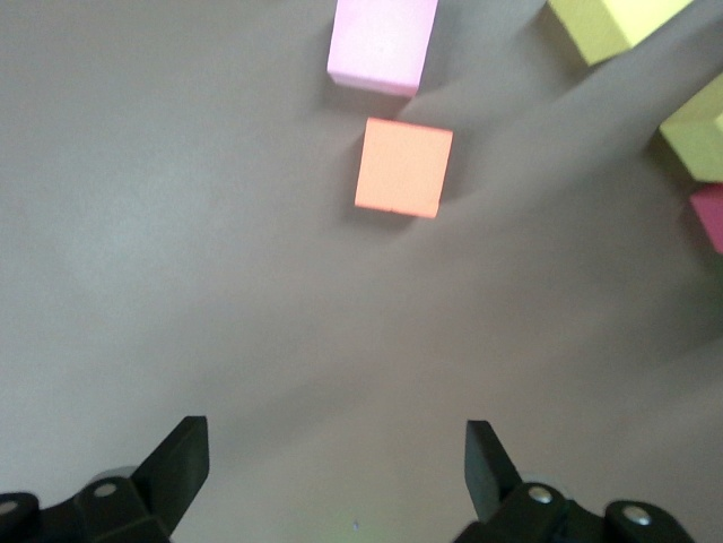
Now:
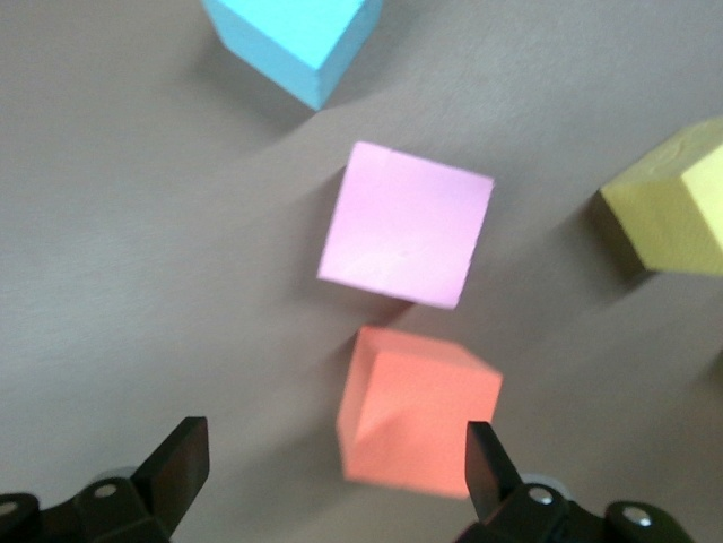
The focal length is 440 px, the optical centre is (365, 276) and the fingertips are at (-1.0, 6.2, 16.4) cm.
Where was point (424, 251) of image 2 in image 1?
[393, 46]
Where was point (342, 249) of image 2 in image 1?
[340, 49]
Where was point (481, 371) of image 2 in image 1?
[438, 133]
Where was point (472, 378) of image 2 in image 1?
[432, 137]
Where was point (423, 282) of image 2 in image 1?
[393, 67]
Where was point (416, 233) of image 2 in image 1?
[387, 33]
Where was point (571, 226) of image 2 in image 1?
[525, 35]
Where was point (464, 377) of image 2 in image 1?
[426, 136]
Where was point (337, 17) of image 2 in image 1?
out of view
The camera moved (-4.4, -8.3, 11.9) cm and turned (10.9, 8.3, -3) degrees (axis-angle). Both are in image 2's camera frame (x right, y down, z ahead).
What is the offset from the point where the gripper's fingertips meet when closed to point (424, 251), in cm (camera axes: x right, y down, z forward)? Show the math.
In image 1: (393, 46)
Lens distortion: small
Corrected for the turn = (393, 46) rotated by (-10.9, -8.3, 3) degrees = (338, 144)
Disparity in y = 144 − 251 = -107 px
Pixels from centre = 144 − 276 = -132 px
Depth = (focal length × move down − pixels from centre × move ahead) ÷ disparity = (440 × (-8.3) − (-132) × 11.9) ÷ (-107) = (-3652 − (-1570.8)) ÷ (-107) = -2081.2 ÷ (-107) = 19.5 cm
Right of the camera = (x − centre x) × depth ÷ focal length = (424 − 365) × 19.5 ÷ 440 = 2.6 cm
Down from the camera = (y − centre y) × depth ÷ focal length = (251 − 276) × 19.5 ÷ 440 = -1.1 cm
Offset = (right, down, depth) − fingertips = (2.6, -1.1, 19.5) − (-1.0, 6.2, 16.4) = (3.6, -7.3, 3.1) cm
Would closing now pinch that exact spot? no
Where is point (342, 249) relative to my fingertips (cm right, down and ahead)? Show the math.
In image 1: (340, 49)
Lens distortion: small
Corrected for the turn = (340, 49) rotated by (-10.9, -8.3, 3) degrees = (288, 141)
Disparity in y = 141 − 249 = -108 px
Pixels from centre = 141 − 276 = -135 px
Depth = (focal length × move down − pixels from centre × move ahead) ÷ disparity = (440 × (-8.3) − (-135) × 11.9) ÷ (-108) = (-3652 − (-1606.5)) ÷ (-108) = -2045.5 ÷ (-108) = 18.9 cm
Right of the camera = (x − centre x) × depth ÷ focal length = (342 − 365) × 18.9 ÷ 440 = -1.0 cm
Down from the camera = (y − centre y) × depth ÷ focal length = (249 − 276) × 18.9 ÷ 440 = -1.2 cm
Offset = (right, down, depth) − fingertips = (-1.0, -1.2, 18.9) − (-1.0, 6.2, 16.4) = (0.0, -7.4, 2.5) cm
Would closing now pinch that exact spot? no
